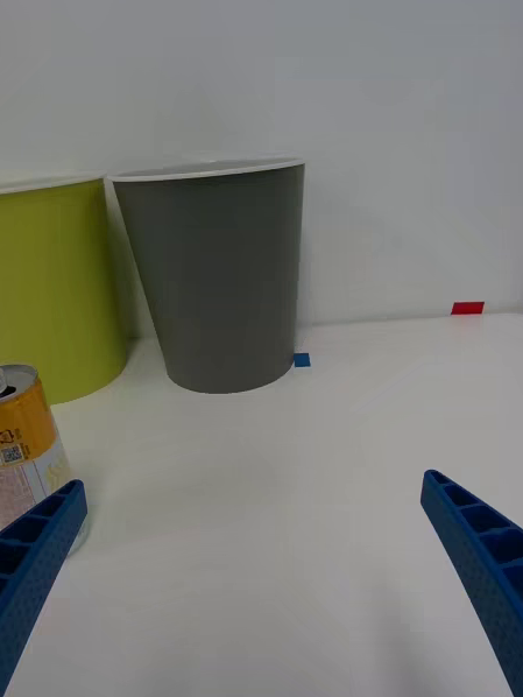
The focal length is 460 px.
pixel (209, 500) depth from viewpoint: 35.2 centimetres
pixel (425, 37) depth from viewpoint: 51.6 centimetres
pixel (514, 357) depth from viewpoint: 53.8 centimetres
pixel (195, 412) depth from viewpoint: 47.4 centimetres
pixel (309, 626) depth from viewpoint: 25.5 centimetres
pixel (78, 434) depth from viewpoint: 44.8 centimetres
